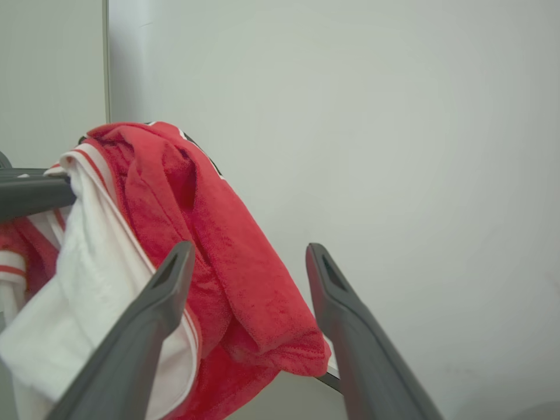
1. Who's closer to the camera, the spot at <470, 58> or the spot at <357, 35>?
the spot at <470, 58>
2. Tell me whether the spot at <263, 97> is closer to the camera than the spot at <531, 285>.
no
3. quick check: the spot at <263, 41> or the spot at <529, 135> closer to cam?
the spot at <529, 135>
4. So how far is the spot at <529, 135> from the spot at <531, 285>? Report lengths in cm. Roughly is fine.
24 cm
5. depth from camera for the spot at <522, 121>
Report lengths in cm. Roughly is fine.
45 cm
